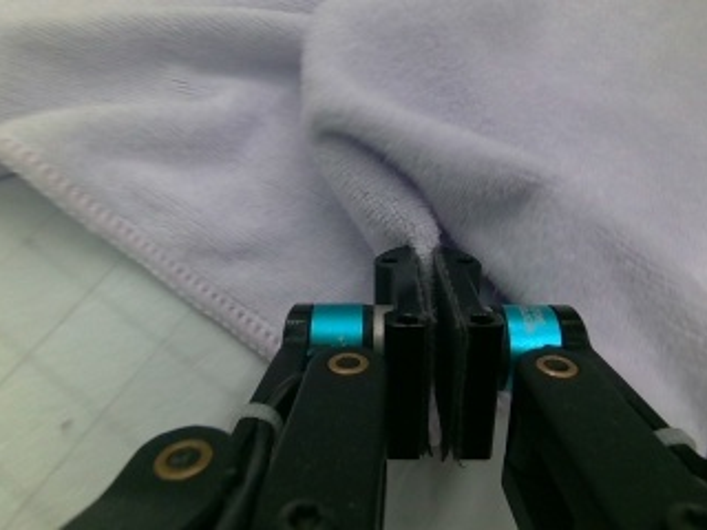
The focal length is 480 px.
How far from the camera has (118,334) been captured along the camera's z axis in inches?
4.58

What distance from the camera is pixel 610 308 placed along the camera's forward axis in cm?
9.8

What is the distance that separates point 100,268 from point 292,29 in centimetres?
8.1

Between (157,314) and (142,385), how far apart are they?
0.017 m

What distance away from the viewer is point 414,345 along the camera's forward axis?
0.255ft

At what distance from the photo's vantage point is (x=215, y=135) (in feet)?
0.395

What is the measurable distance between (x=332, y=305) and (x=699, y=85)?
14.4 cm

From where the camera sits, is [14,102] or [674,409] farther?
[14,102]

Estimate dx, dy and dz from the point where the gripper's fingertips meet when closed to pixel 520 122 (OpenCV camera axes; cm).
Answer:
(3.2, -4.8, 2.0)

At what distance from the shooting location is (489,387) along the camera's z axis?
0.255 feet

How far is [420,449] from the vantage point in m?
0.083

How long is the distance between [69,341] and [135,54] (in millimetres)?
73

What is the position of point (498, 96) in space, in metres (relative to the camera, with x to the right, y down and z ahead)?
(0.042, -0.048, 0.135)

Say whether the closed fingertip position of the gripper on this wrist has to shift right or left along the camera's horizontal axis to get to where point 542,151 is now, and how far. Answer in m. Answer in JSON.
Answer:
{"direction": "right", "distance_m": 0.036}

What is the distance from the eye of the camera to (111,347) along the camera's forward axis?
11.5 centimetres

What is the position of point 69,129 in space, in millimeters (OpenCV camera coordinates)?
(-61, -29, 105)

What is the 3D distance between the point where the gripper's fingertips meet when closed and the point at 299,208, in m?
0.035

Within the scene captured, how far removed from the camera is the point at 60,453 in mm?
105

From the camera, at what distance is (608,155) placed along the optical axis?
12.8 cm

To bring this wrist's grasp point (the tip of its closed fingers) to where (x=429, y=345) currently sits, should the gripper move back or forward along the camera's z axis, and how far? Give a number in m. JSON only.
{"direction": "back", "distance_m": 0.034}

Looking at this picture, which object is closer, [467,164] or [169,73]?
[467,164]

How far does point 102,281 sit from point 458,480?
0.316 ft

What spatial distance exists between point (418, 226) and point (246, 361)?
5.0 centimetres

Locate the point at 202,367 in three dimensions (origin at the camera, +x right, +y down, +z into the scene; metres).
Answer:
(-0.035, 0.024, 0.113)
